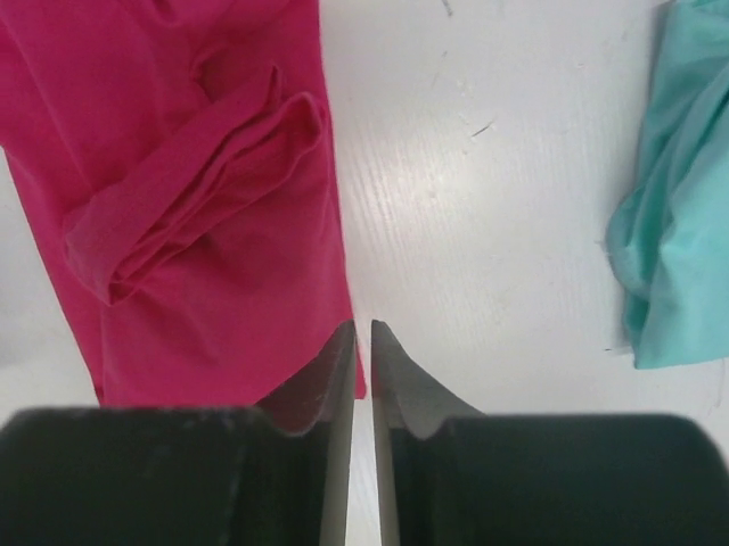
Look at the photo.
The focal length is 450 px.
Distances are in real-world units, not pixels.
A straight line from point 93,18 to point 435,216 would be 0.194 m long.
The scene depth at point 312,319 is 0.232 m.
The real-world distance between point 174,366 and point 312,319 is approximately 0.075 m.
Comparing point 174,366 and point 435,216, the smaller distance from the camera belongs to point 174,366.
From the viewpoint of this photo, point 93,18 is 0.197 m away.
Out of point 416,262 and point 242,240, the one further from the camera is point 416,262.
